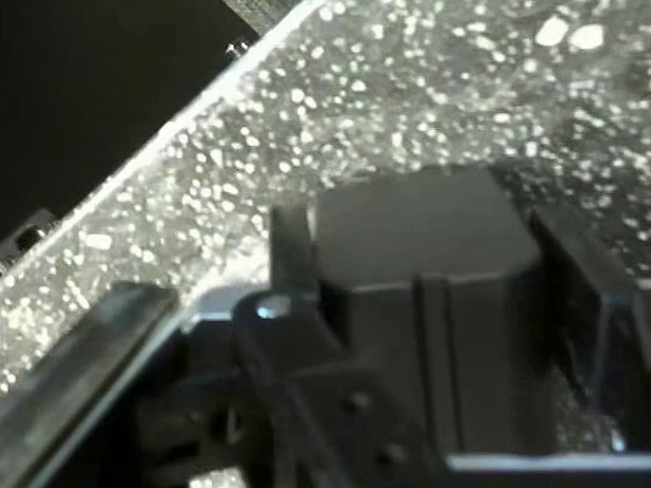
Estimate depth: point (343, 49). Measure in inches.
7.5 in or so.
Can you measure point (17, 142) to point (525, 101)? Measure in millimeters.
I get 317 mm.
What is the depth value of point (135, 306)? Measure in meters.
About 0.122 m.
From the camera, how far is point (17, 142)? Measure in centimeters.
43.7 cm, roughly.
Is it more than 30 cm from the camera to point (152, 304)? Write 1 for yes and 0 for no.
0
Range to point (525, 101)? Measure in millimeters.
190 mm, roughly.
